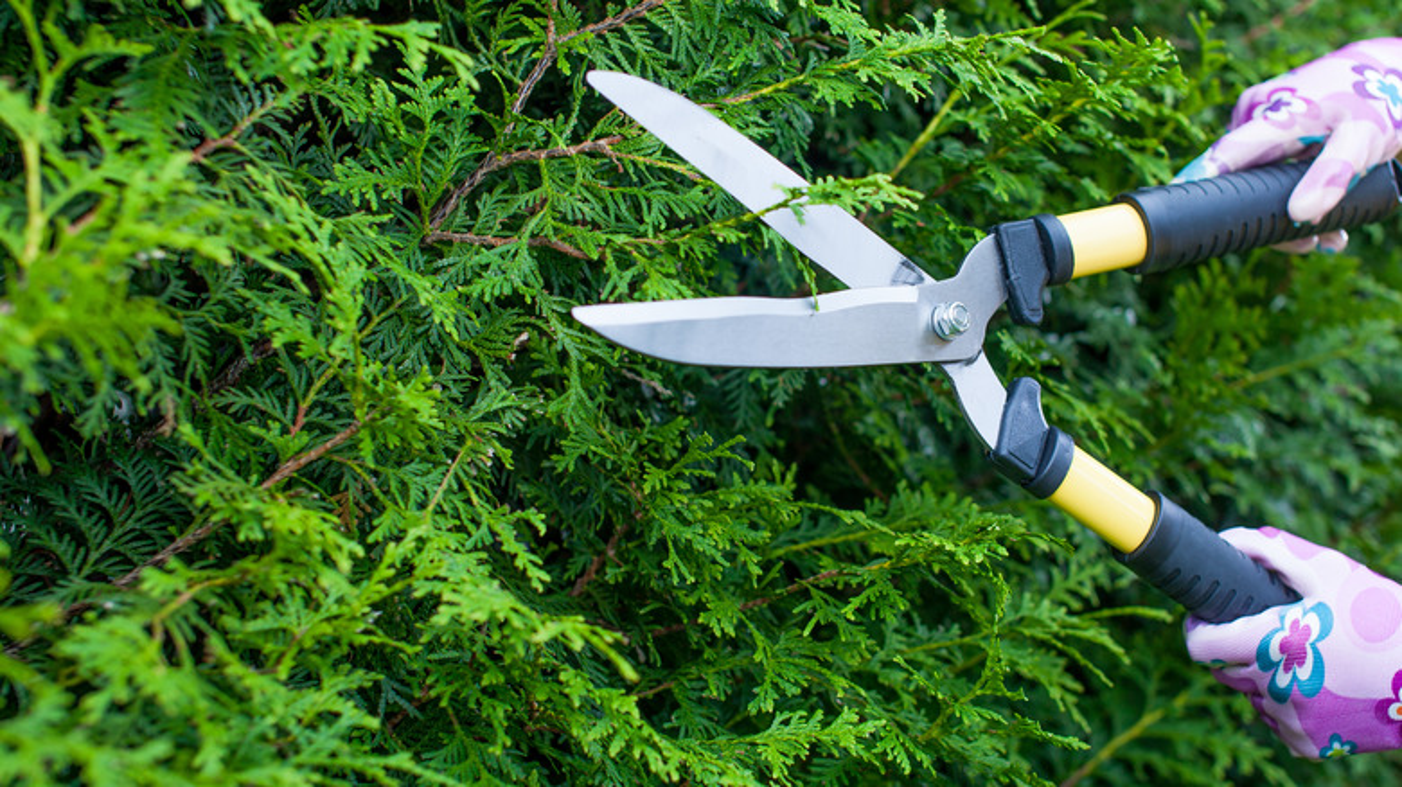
Taking the thuja branch at column 263, row 486 as the reference, how far behind it is the black rubber grip at column 1203, row 568 in depth? -> roughly 8.4cm
From this vantage point, how far off is the steel blade at column 811, row 324? -> roughly 57.4cm
What's the depth to the shear handle at column 1133, row 518? -> roughly 62.8cm
